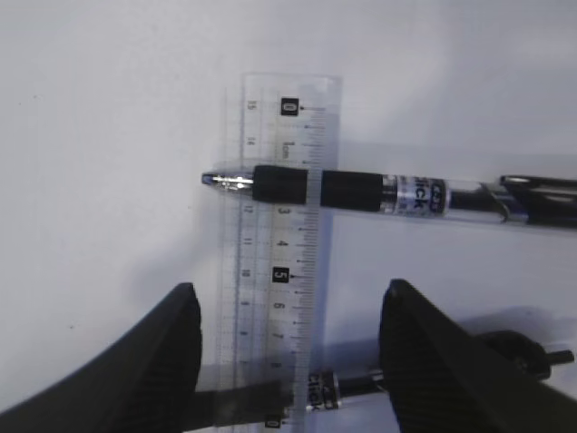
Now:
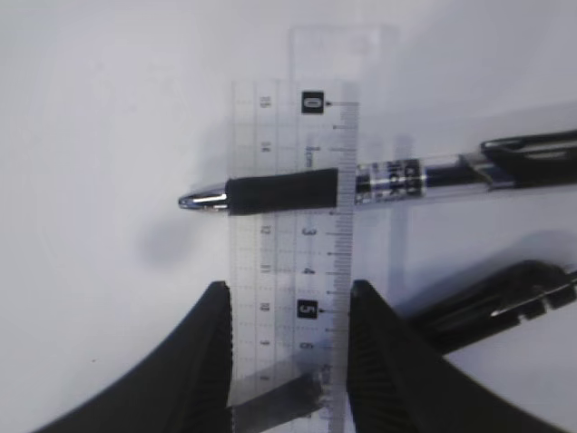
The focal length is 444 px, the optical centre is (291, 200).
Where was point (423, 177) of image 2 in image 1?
[447, 197]
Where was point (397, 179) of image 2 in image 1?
[423, 194]
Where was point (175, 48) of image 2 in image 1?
[231, 27]
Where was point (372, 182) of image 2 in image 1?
[399, 192]
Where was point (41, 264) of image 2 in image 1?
[35, 217]
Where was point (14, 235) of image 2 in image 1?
[14, 182]
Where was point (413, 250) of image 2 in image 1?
[418, 266]
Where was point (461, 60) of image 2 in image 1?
[498, 96]
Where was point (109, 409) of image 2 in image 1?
on the gripper
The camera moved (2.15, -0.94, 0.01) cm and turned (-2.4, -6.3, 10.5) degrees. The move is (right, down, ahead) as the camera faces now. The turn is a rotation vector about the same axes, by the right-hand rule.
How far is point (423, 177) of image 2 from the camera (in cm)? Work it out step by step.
Same point in image 1: (447, 197)
Lens distortion: small
Without the rotation = (447, 197) rotated by (2.4, 6.3, -10.5) degrees = (499, 143)
Shift in x = 499 - 423 = 76 px
Pixels from centre = 499 - 291 = 208 px
Depth = (focal length * move right - pixels from centre * move ahead) / shift = (444 * 2.15 - 208 * 0.01) / 76 = (954.6 - 2.08) / 76 = 952.52 / 76 = 12.5 cm
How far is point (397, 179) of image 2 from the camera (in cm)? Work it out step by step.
Same point in image 1: (423, 194)
Lens distortion: small
Without the rotation = (423, 194) rotated by (2.4, 6.3, -10.5) degrees = (473, 145)
Shift in x = 473 - 397 = 76 px
Pixels from centre = 473 - 291 = 182 px
Depth = (focal length * move right - pixels from centre * move ahead) / shift = (444 * 2.15 - 182 * 0.01) / 76 = (954.6 - 1.82) / 76 = 952.78 / 76 = 12.5 cm
